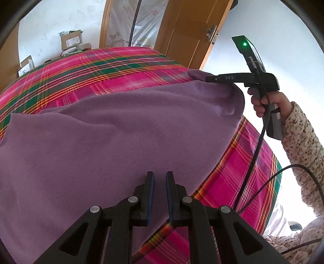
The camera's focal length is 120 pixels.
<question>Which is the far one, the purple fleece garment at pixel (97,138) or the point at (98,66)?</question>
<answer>the point at (98,66)</answer>
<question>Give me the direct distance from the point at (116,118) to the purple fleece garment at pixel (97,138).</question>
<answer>3.6 centimeters</answer>
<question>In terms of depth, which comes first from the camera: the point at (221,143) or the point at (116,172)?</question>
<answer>the point at (116,172)</answer>
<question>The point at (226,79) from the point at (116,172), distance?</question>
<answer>25.7 centimeters</answer>
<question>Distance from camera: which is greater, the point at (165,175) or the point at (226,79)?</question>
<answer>the point at (226,79)</answer>
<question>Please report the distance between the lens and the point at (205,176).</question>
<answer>14.7 centimeters</answer>
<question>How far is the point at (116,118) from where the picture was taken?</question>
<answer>15.1 centimeters</answer>
